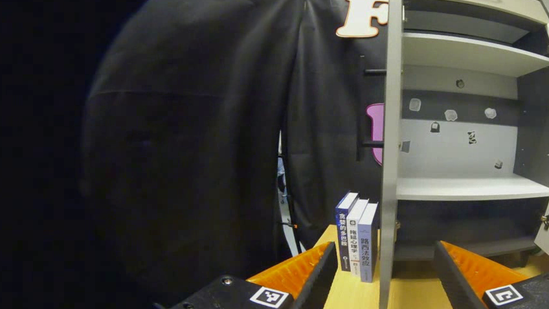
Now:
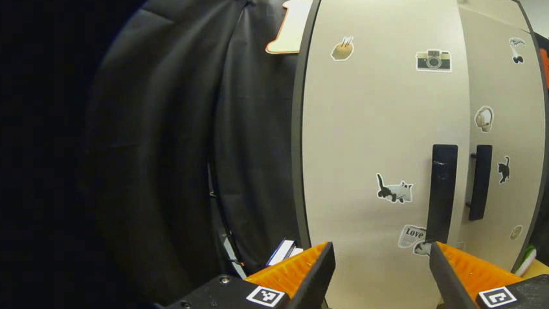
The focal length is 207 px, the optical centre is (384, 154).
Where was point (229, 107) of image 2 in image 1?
[303, 80]
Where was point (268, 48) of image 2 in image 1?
[338, 33]
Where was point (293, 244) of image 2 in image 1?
[357, 196]
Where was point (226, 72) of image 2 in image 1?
[299, 51]
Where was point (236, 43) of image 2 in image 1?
[305, 27]
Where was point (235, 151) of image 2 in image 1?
[307, 117]
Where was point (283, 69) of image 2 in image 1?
[352, 51]
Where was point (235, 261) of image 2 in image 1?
[287, 223]
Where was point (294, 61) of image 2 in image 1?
[365, 44]
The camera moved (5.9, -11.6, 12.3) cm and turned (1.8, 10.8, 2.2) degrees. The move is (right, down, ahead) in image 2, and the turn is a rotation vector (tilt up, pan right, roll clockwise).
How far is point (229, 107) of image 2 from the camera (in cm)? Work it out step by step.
Same point in image 1: (303, 80)
Lens distortion: too large to triangulate
Depth by eye: about 54.0 cm
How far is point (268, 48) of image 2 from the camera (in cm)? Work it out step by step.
Same point in image 1: (338, 33)
Lens distortion: too large to triangulate
Depth by eye: about 54.9 cm
